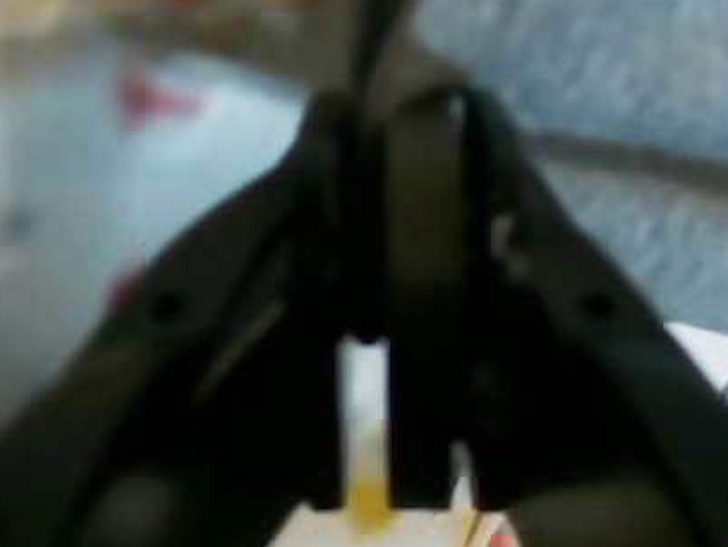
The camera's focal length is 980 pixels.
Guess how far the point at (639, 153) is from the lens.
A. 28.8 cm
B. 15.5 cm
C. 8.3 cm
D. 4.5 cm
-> B. 15.5 cm
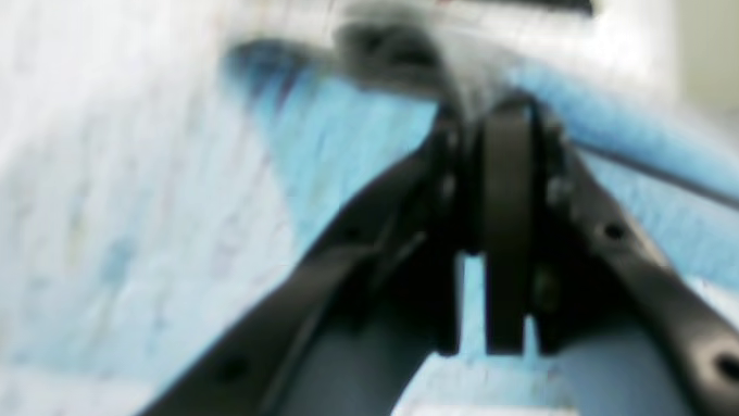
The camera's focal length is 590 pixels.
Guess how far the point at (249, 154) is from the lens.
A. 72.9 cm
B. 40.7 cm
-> B. 40.7 cm
